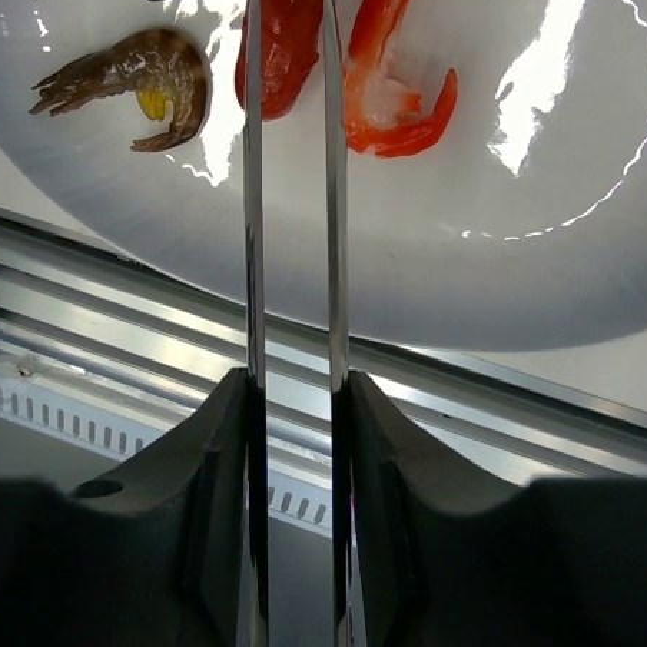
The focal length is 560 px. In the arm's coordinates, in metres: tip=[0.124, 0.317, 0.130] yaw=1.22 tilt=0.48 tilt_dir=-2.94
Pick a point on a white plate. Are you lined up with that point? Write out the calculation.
White plate: at (581, 206)
Where the gripper would land: (368, 244)
Offset right in the image ≈ 0.083 m
Offset up in the image ≈ 0.022 m
Image right, in the arm's axes = (cos(yaw), sin(yaw)) = (cos(1.22), sin(1.22)) = (0.344, 0.939)
Image up, in the arm's axes = (-sin(yaw), cos(yaw)) = (-0.939, 0.344)
Move = offset right * image right + offset up * image up = 0.083 * (0.344, 0.939) + 0.022 * (-0.939, 0.344) = (0.008, 0.086) m
Target = tip + move = (0.124, 0.317) + (0.008, 0.086) = (0.132, 0.403) m
Distance to move = sqrt(0.008^2 + 0.086^2) = 0.086 m
Lined up (within 0.02 m)? 0.086 >= 0.02, so no
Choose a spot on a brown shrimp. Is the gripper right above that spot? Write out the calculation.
Brown shrimp: at (155, 63)
Where the gripper would land: (368, 244)
Offset right in the image ≈ -0.087 m
Offset up in the image ≈ 0.072 m
Image right, in the arm's axes = (cos(yaw), sin(yaw)) = (cos(1.22), sin(1.22)) = (0.344, 0.939)
Image up, in the arm's axes = (-sin(yaw), cos(yaw)) = (-0.939, 0.344)
Move = offset right * image right + offset up * image up = -0.087 * (0.344, 0.939) + 0.072 * (-0.939, 0.344) = (-0.098, -0.057) m
Target = tip + move = (0.124, 0.317) + (-0.098, -0.057) = (0.026, 0.260) m
Distance to move = sqrt((-0.098)^2 + (-0.057)^2) = 0.113 m
Lined up (within 0.02 m)? 0.113 >= 0.02, so no
